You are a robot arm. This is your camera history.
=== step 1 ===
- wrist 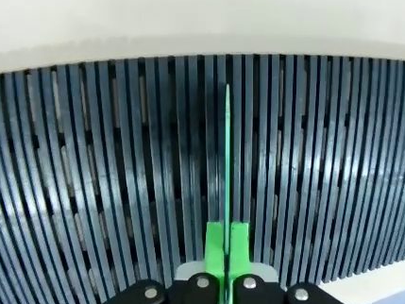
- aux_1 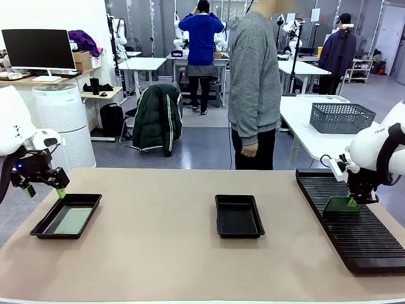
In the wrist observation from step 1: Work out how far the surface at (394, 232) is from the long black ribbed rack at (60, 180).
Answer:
258 mm
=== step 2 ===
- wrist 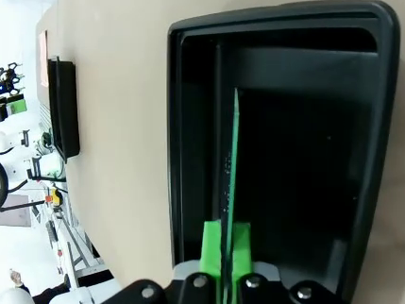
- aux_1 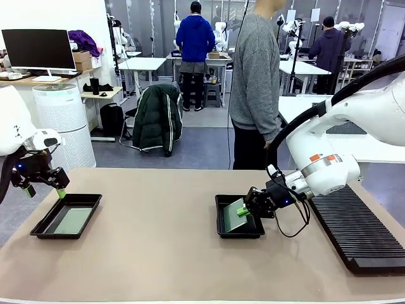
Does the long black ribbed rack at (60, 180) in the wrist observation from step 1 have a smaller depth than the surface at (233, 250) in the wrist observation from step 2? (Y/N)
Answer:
N
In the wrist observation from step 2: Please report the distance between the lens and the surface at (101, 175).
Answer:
483 mm
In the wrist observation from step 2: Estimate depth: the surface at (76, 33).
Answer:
524 mm
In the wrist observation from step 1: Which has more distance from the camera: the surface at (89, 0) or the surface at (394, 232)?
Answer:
The surface at (394, 232)
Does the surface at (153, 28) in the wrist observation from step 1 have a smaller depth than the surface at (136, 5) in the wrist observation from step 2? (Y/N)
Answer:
Y
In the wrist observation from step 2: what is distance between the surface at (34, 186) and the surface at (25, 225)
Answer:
556 mm
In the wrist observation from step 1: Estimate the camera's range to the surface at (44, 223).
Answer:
193 mm
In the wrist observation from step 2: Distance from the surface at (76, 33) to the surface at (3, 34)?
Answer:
2847 mm
